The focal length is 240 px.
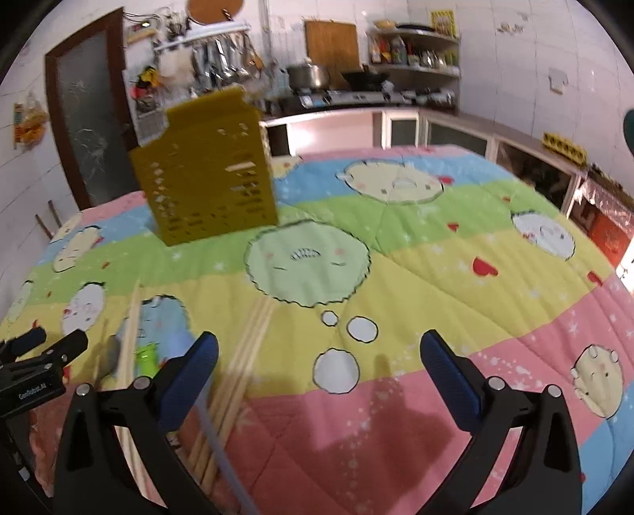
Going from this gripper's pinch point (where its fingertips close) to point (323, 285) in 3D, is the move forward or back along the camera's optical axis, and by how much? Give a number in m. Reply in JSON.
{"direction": "forward", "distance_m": 0.068}

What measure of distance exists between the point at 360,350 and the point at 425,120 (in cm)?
159.4

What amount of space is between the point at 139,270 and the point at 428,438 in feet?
1.035

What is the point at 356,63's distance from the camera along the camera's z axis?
4.535ft

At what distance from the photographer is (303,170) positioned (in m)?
0.373

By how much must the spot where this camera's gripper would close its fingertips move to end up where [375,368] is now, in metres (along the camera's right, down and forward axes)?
(0.035, 0.031, 0.010)

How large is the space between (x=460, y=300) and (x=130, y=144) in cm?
175.8

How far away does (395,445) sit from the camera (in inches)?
3.92

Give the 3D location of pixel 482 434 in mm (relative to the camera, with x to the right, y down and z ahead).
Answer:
(43, 46, 41)

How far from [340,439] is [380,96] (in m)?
1.553

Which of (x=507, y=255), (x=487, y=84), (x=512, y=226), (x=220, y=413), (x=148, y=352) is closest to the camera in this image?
(x=220, y=413)

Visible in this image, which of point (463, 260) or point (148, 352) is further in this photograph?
point (463, 260)

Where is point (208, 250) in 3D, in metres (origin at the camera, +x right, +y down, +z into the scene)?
(-0.117, -0.010, 0.243)

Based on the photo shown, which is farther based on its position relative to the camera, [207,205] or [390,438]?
[207,205]

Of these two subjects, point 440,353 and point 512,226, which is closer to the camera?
point 440,353

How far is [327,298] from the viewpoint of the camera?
0.186m

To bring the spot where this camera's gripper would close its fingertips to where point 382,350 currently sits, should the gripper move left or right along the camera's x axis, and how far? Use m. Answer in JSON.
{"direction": "right", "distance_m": 0.041}

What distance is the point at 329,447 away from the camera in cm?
10.4

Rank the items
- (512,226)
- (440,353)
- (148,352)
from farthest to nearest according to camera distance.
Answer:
(512,226)
(148,352)
(440,353)

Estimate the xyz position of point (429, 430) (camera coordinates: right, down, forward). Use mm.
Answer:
(63, 96, 102)

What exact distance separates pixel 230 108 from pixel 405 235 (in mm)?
254

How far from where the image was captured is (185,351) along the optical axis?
155 millimetres

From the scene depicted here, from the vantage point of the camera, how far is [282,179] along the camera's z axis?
36.2cm

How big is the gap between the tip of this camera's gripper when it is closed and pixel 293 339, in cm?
4.1

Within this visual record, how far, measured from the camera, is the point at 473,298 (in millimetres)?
165

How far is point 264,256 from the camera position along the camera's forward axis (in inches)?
8.95

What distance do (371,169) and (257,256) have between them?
0.763 ft
